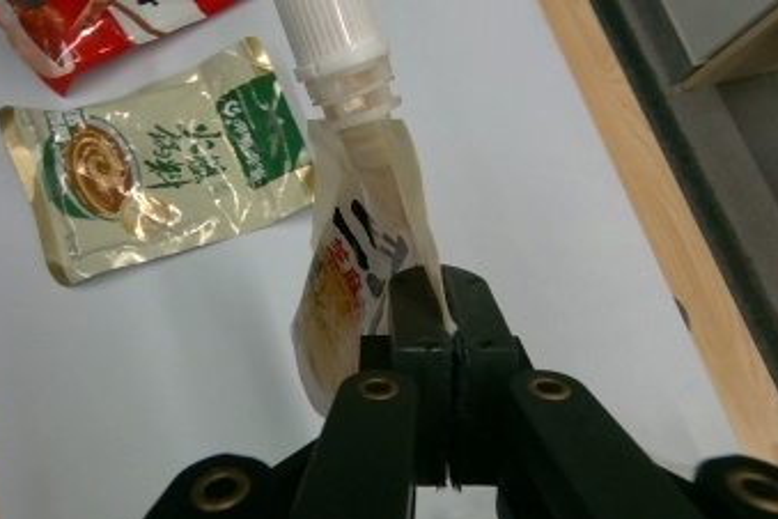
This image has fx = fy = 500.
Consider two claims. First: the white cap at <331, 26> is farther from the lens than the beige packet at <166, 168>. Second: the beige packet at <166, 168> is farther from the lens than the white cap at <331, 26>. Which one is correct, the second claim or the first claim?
the second claim
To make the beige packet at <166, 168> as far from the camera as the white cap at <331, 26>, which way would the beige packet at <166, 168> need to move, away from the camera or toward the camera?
toward the camera
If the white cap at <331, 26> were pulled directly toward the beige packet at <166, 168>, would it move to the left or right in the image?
left
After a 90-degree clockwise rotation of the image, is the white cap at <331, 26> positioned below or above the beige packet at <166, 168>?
below
